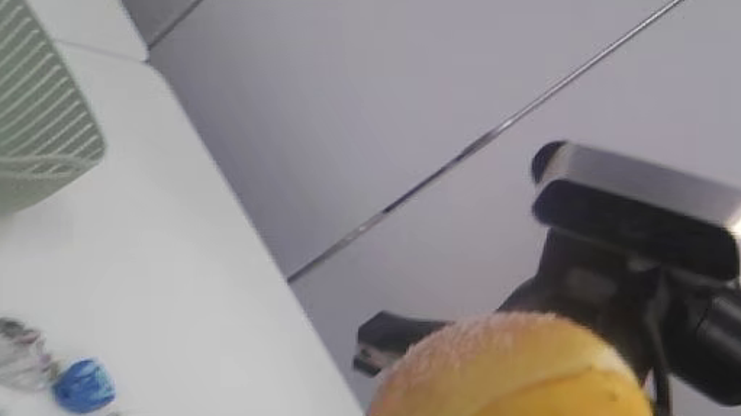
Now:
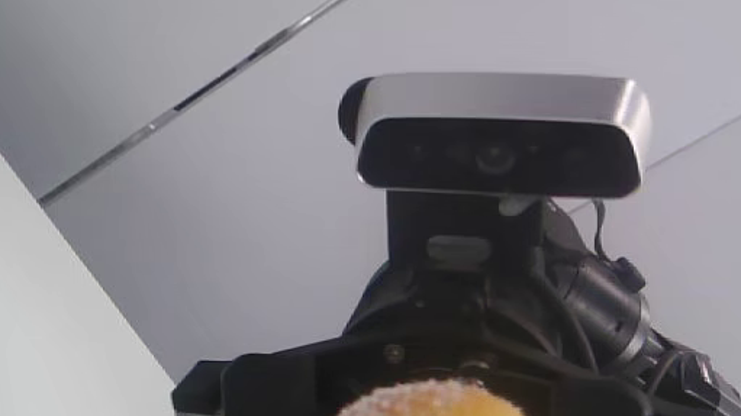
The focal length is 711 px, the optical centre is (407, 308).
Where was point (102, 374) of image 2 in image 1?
[327, 414]
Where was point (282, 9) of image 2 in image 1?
[484, 117]
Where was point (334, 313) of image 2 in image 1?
hidden
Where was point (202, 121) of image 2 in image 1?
[415, 213]
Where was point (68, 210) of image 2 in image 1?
[306, 290]
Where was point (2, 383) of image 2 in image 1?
[257, 408]
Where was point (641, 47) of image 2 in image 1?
out of view
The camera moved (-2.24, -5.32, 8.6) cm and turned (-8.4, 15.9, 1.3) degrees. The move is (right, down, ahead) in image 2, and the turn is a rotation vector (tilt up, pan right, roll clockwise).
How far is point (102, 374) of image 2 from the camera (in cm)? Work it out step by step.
Same point in image 1: (327, 414)
Lens distortion: small
Without the rotation = (327, 414) rotated by (8.4, -15.9, -1.3) degrees = (118, 316)
Shift in y = 316 - 374 = -58 px
Pixels from centre = 316 - 308 = 8 px
Depth = (focal length * move down - pixels from centre * move ahead) / shift = (711 * (-5.32) - 8 * 8.6) / (-58) = (-3782.52 - 68.8) / (-58) = -3851.32 / (-58) = 66.4 cm
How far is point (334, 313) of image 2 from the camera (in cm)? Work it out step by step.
Same point in image 1: hidden, so can't triangulate
Depth by eye ~ 100.8 cm
